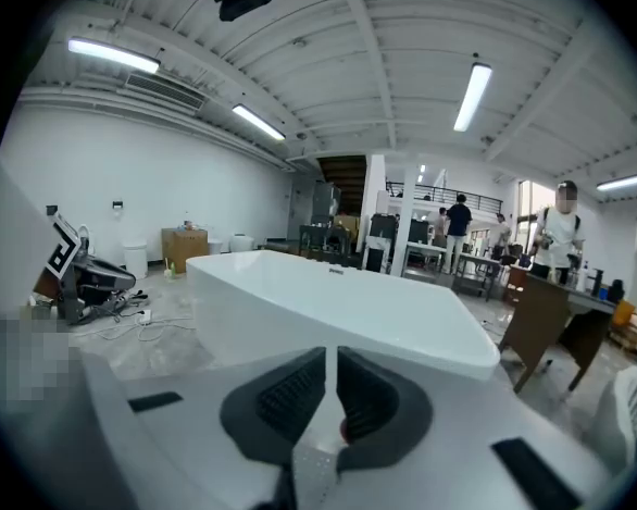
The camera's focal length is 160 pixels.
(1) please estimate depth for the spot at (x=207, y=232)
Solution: 2.40 m
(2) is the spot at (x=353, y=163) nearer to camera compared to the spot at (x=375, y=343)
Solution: no
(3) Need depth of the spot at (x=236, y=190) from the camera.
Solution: 3.47 m
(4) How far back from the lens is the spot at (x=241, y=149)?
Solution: 3.12 m
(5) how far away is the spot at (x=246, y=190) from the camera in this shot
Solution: 3.69 m
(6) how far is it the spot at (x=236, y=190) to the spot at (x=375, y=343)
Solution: 4.08 m
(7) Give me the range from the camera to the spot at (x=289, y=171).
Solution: 4.47 m
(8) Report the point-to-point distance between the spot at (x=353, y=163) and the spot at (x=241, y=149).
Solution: 2.56 m
